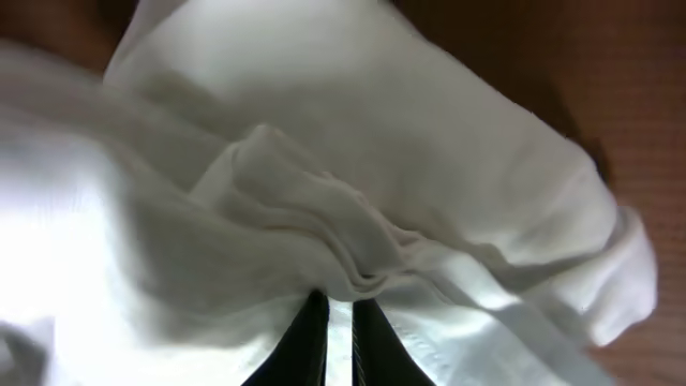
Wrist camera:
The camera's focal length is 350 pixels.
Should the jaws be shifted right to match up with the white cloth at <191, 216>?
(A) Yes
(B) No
B
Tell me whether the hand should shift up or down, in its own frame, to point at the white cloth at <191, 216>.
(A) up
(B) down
A
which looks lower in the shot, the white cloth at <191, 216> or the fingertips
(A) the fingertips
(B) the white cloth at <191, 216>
A
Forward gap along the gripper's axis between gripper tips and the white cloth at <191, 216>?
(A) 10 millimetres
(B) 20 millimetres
B
